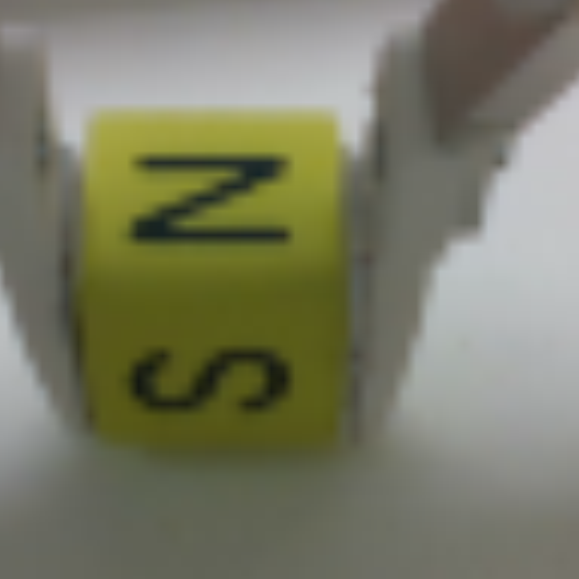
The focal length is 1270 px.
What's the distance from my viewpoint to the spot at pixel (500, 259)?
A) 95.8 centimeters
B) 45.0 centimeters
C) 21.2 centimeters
C) 21.2 centimeters

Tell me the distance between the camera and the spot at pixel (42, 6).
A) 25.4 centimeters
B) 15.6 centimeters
A) 25.4 centimeters

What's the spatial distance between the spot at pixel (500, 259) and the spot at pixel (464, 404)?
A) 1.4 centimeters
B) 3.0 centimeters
B) 3.0 centimeters

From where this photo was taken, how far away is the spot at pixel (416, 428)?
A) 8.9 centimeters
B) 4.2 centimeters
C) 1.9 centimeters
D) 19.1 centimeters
D) 19.1 centimeters

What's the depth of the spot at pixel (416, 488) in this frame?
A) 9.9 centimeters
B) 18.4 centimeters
B) 18.4 centimeters

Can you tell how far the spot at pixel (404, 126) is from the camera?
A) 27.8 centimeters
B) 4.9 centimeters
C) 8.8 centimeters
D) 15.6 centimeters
D) 15.6 centimeters

